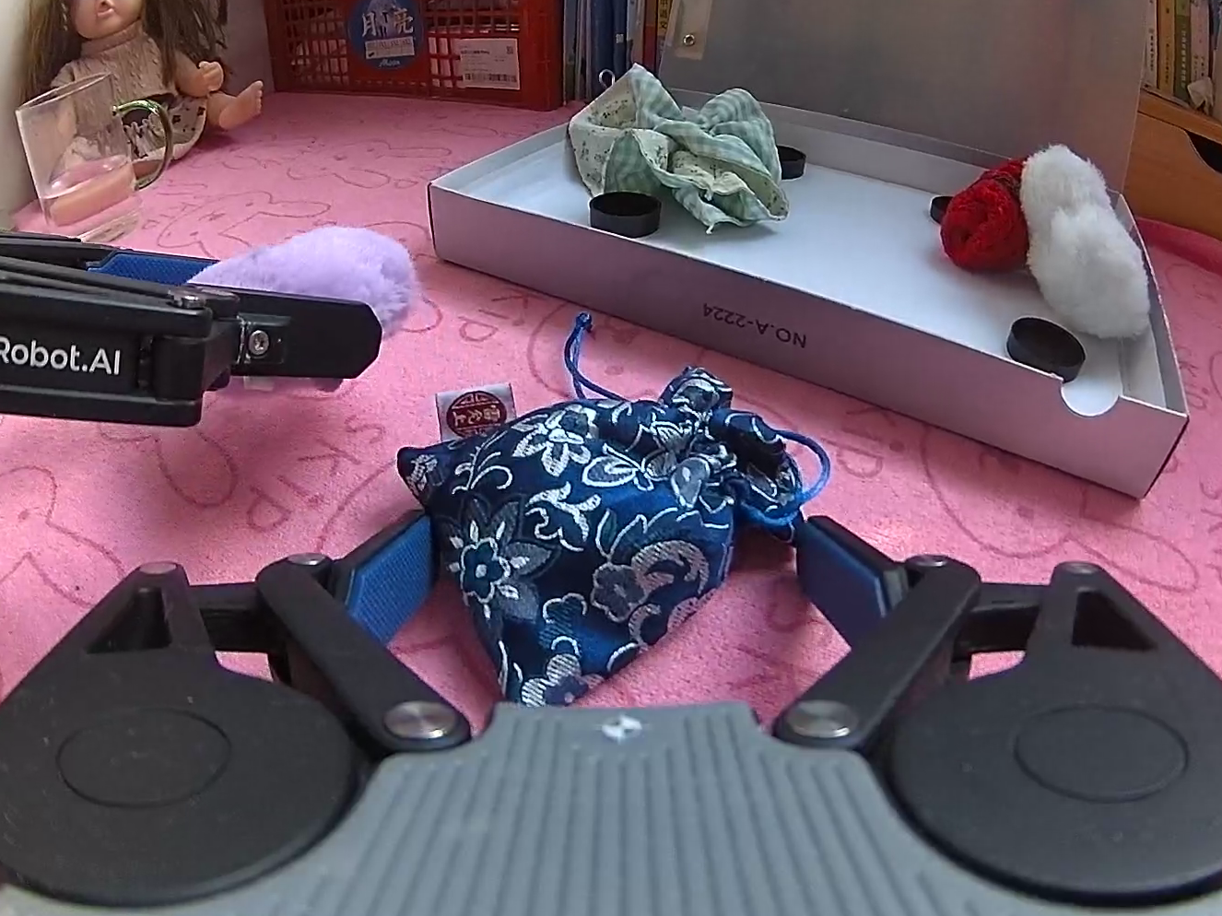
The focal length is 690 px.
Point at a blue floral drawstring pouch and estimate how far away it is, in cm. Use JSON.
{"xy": [605, 518], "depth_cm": 12.4}
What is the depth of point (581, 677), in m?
0.117
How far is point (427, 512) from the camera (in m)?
0.135
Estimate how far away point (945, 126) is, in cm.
37.1
